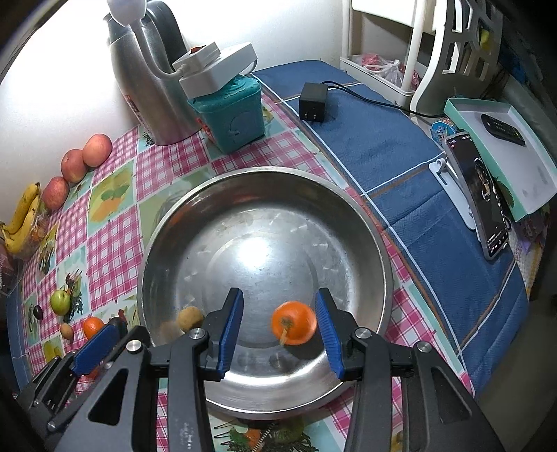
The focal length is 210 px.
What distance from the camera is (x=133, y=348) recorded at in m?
0.06

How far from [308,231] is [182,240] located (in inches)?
5.27

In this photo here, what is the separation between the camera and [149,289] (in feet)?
0.59

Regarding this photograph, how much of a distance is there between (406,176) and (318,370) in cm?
24.5

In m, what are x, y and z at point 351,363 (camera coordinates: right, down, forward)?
(0.026, 0.043, 0.062)

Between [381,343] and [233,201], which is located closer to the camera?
[381,343]

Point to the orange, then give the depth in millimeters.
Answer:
(293, 322), 149 millimeters

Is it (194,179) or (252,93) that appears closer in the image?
(252,93)

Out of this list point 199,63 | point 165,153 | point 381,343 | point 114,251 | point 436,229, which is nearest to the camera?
point 381,343

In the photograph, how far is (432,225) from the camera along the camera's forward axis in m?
0.20

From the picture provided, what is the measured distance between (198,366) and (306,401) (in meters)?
0.11

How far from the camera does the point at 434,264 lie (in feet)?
0.61

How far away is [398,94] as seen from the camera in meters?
0.32

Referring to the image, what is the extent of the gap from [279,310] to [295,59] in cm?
54.4

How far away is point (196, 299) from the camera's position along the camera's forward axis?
199mm

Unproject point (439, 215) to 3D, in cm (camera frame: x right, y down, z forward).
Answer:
(19.9, -3.0, 20.6)

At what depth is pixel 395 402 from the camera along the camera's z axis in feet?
0.44

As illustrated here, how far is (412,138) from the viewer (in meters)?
0.26
